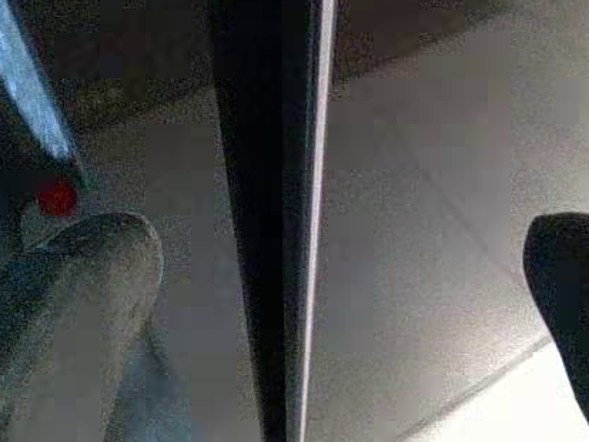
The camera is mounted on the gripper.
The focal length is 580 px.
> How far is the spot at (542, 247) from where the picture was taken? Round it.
10cm
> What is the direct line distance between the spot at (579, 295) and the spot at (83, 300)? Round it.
7cm
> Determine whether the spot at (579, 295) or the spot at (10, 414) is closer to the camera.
the spot at (10, 414)
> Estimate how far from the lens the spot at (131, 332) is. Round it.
9cm
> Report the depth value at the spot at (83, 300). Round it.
7cm
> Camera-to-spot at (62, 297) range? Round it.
7cm
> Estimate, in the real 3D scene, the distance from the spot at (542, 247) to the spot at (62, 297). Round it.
7cm
